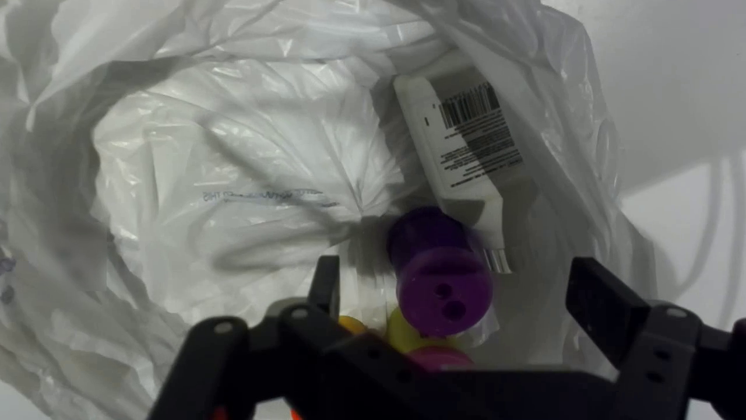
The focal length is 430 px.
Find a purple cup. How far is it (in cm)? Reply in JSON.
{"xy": [444, 280], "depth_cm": 20.3}
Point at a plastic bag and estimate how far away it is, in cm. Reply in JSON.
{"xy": [208, 156], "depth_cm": 21.5}
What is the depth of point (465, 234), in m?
0.224
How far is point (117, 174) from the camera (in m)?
0.217
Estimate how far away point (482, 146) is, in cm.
19.2
